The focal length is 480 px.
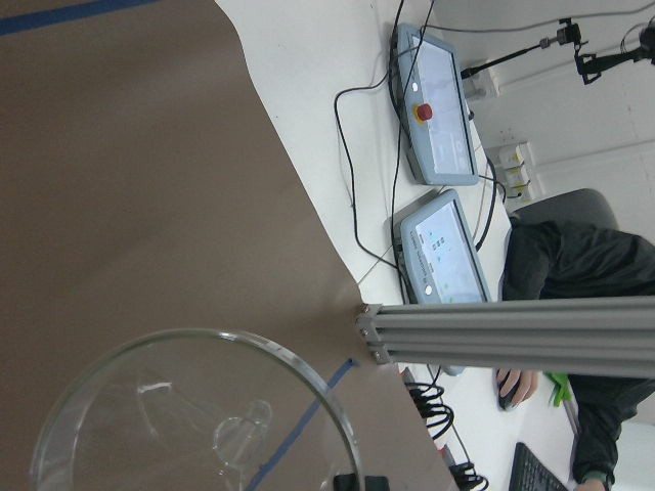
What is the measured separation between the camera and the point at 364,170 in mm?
747

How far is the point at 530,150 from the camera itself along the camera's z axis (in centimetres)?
226.7

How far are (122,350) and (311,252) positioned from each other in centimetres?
28.4

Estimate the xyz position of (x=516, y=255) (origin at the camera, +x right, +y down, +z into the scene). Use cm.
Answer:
(43.7, 1.6, 110.5)

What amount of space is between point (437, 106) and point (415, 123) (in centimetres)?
10.0

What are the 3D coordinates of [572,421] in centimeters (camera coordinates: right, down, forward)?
(65.8, 46.8, 127.8)

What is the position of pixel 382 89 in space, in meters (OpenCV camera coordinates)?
(0.093, -0.271, 0.812)

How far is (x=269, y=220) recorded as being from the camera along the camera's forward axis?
457 millimetres

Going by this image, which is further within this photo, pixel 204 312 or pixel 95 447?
pixel 204 312

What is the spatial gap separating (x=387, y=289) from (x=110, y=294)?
0.482 m

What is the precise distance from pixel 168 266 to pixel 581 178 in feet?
7.420

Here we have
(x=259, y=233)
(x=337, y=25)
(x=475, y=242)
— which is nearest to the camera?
(x=259, y=233)

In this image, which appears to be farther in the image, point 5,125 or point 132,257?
point 132,257

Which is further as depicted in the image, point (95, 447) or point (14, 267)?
point (14, 267)

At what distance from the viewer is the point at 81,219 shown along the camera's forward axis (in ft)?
1.087

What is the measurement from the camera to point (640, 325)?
34.5 cm

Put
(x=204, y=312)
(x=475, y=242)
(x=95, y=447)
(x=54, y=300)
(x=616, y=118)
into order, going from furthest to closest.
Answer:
(x=616, y=118), (x=475, y=242), (x=204, y=312), (x=54, y=300), (x=95, y=447)

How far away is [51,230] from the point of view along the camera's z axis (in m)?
0.317

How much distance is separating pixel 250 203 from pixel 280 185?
44 mm

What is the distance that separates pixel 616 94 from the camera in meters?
1.966

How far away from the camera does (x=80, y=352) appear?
32.2 cm

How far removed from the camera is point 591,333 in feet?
1.229

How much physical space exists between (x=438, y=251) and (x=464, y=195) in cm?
19.8
